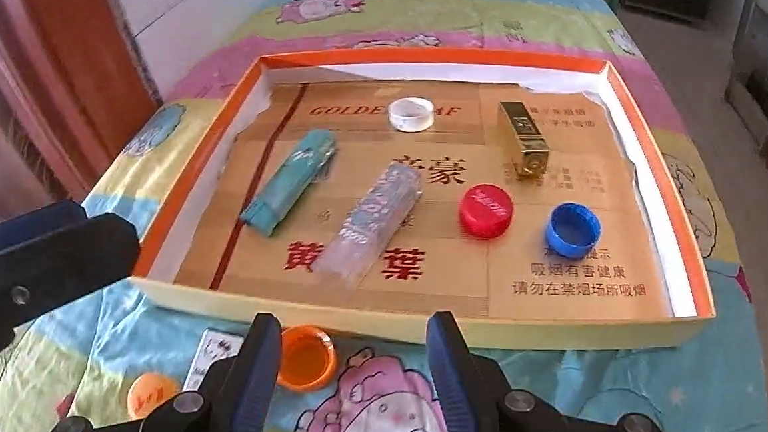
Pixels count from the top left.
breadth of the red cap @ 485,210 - 3 cm
